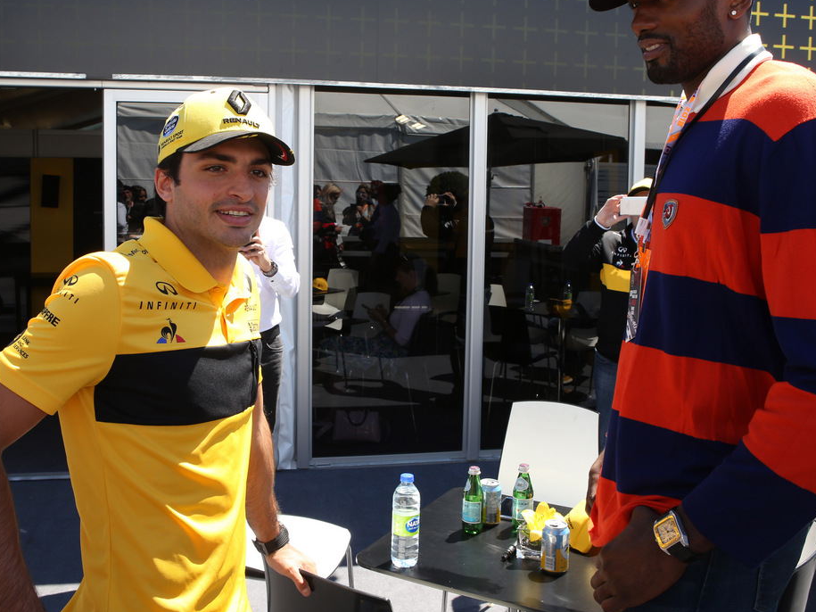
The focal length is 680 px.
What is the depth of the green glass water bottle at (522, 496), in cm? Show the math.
Edge pixels: (518, 466), (518, 524)
True size ≈ 20.7 cm
Size in the image = 524 - 466 = 58 px
Distance from the camera = focal length × true size / size in the image = 680 × 20.7 / 58 = 242.7 cm
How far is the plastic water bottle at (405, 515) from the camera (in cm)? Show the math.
Edge pixels: (407, 472), (404, 568)
True size ≈ 31.6 cm
Size in the image = √((407 - 404)² + (568 - 472)²) = 96 px
Distance from the camera = focal length × true size / size in the image = 680 × 31.6 / 96 = 223.8 cm
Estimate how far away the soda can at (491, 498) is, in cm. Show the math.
Edge pixels: (491, 478), (493, 525)
True size ≈ 17.4 cm
Size in the image = √((493 - 491)² + (525 - 478)²) = 47 px
Distance from the camera = focal length × true size / size in the image = 680 × 17.4 / 47 = 251.7 cm
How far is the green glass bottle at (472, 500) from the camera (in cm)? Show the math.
Edge pixels: (473, 465), (472, 535)
True size ≈ 24.8 cm
Size in the image = √((473 - 472)² + (535 - 465)²) = 70 px
Distance from the camera = focal length × true size / size in the image = 680 × 24.8 / 70 = 240.9 cm
